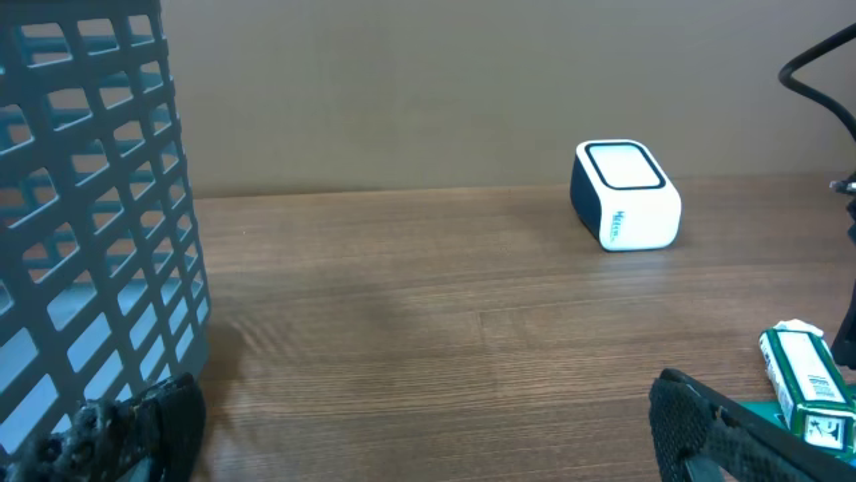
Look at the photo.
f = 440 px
What lateral correction lines the TCP up with the small green box near column 816, row 400? No need to be exact. Tell me briefly.
Answer: Just about 229 mm right.
Along the gripper frame's vertical axis, how far is the small green box near column 816, row 400 from where the gripper points? No need to be exact. Tell me briefly.
Answer: Roughly 124 mm down.
Estimate how far the small white box near column 625, row 198 sits to the left or right of the gripper tips. No need to be exact. Answer in a sentence.
Answer: It comes to 201 mm right.
Teleop check — nudging the hand 700 mm forward, would it still be short of the small white box near column 625, row 198?
Answer: No.
Distance the end effector must still advance to come level with the small green box near column 816, row 400? No need to be exact. Tell me briefly.
Answer: 117 mm.
